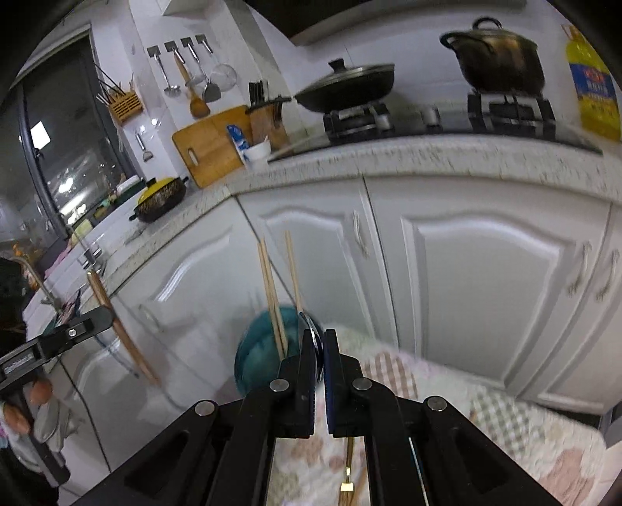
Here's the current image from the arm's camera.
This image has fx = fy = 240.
the spot at pixel [405, 164]/the spot at pixel [343, 415] farther from lens	The spot at pixel [405, 164]
the spot at pixel [369, 396] distance from lens	0.073 m
true distance the spot at pixel [369, 396] to the spot at pixel [339, 252]	0.519 m
greater camera distance (the spot at pixel [382, 413], the spot at pixel [339, 252])	The spot at pixel [339, 252]
